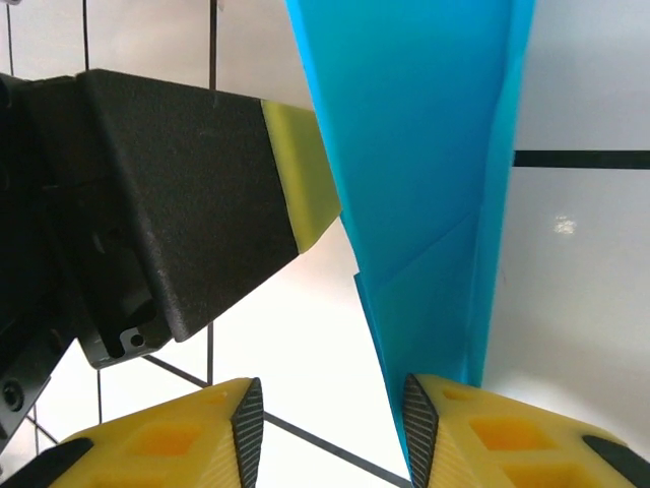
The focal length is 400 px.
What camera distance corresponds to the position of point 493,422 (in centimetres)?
7.0

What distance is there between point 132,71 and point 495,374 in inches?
7.68

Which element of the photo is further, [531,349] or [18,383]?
[531,349]

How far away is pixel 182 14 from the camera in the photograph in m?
0.162

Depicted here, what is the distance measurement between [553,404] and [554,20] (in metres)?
0.091

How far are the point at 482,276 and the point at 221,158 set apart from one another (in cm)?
7.0

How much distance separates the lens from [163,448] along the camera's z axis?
71 millimetres

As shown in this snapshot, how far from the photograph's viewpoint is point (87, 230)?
0.280ft

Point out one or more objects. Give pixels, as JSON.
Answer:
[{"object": "paper plane", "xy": [427, 153]}]

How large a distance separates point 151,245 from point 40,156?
0.031m

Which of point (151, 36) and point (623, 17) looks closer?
point (623, 17)

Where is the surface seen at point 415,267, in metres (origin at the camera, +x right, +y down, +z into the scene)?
(0.019, 0.004, 0.083)

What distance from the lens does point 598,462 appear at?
0.056 m

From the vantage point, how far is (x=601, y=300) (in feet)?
0.299

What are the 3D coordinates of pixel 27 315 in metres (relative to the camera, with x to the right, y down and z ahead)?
(-0.058, 0.013, 0.078)

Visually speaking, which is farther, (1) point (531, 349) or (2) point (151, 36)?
(2) point (151, 36)

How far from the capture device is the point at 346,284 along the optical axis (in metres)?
0.130

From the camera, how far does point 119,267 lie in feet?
0.298
